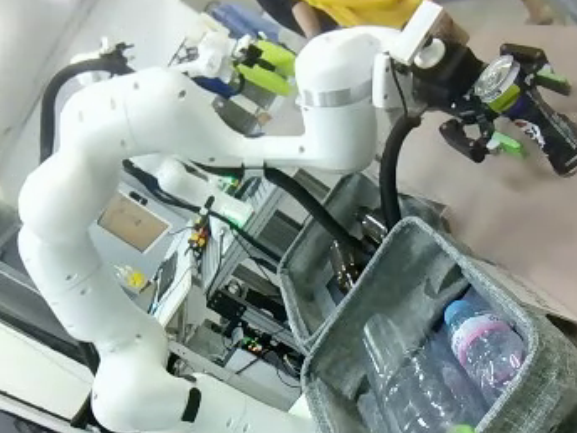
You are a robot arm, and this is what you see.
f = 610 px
Prompt: The spot at pixel (205, 145) is how far from the spot at pixel (383, 17)?
Options: 429.4 centimetres | 197.8 centimetres
Response: 197.8 centimetres

Prompt: From the camera, how far is the spot at pixel (551, 41)?
Options: 35.3 centimetres | 79.4 centimetres | 52.9 centimetres | 119.2 centimetres
Response: 79.4 centimetres

Prompt: Which sits further from the lens, the spot at pixel (383, 17) or the spot at pixel (426, 383)?
Options: the spot at pixel (383, 17) | the spot at pixel (426, 383)
Response: the spot at pixel (383, 17)

Prompt: Can you see whether the spot at pixel (505, 323) or the spot at pixel (205, 145) is farther from the camera?
Options: the spot at pixel (505, 323) | the spot at pixel (205, 145)
Response: the spot at pixel (205, 145)

Prompt: Depth-wise, the spot at pixel (259, 341) or the spot at pixel (504, 329): which comes first?
Options: the spot at pixel (504, 329) | the spot at pixel (259, 341)
Response: the spot at pixel (504, 329)

